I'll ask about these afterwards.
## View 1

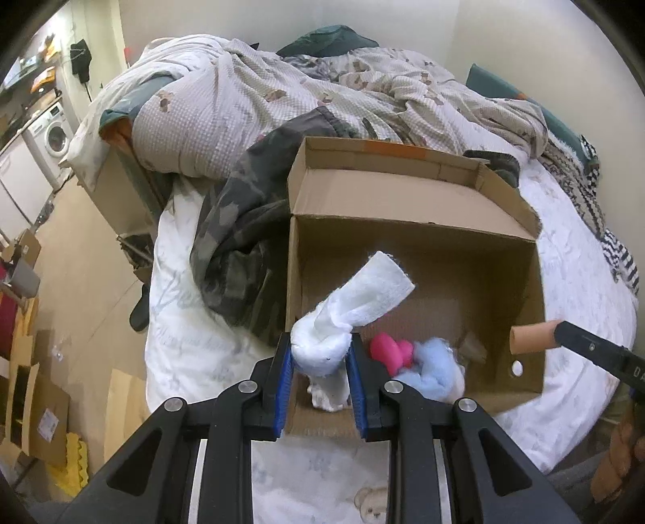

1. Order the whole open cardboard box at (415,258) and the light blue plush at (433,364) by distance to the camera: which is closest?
The light blue plush.
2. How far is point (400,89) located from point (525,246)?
45.6 cm.
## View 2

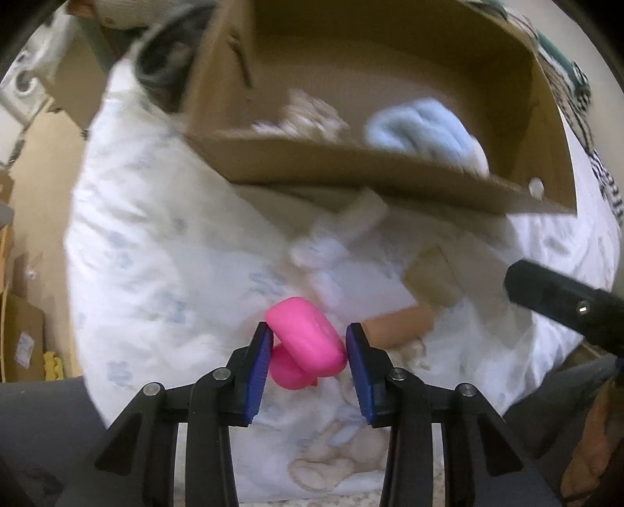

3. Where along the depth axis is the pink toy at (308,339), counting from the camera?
10.0 cm.
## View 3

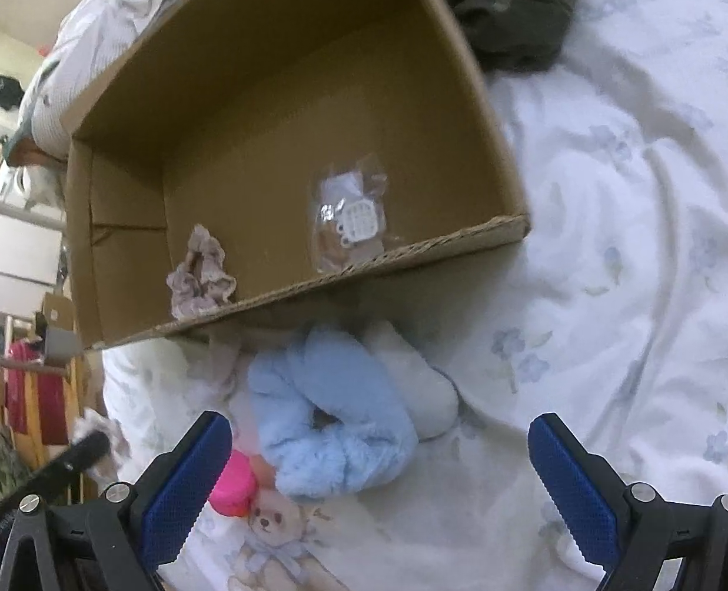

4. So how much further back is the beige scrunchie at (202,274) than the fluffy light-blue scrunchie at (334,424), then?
8.2 cm.
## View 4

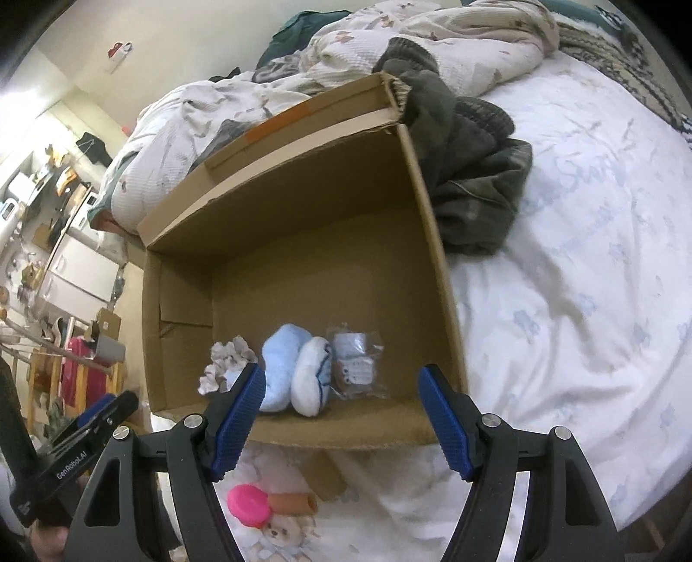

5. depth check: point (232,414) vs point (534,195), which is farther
Point (534,195).
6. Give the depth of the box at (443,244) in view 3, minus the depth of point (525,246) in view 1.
-11.7 cm.
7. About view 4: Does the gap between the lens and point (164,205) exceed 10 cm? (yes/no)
Yes.
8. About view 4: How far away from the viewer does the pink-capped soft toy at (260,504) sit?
19.5 cm.
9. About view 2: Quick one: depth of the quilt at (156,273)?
14.8 cm.
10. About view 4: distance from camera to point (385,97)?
24.8 cm.
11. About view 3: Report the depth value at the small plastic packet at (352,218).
20.4 cm.
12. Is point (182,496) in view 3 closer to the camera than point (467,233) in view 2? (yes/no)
Yes.
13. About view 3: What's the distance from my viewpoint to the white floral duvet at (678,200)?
12.6 cm.
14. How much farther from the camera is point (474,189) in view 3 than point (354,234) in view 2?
3.1 cm.
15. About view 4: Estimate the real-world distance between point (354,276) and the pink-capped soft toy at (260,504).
24.6 cm.
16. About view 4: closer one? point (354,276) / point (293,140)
Point (354,276).
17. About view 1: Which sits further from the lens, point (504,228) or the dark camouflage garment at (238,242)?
The dark camouflage garment at (238,242).
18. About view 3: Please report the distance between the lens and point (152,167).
28.7 cm.
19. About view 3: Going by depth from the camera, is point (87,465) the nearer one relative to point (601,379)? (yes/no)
No.
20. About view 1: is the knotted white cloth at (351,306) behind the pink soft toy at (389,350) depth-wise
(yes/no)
No.
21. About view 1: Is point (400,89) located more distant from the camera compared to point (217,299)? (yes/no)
Yes.
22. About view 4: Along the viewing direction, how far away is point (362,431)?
14.8 cm.
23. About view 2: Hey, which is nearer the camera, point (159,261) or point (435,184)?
Point (435,184).
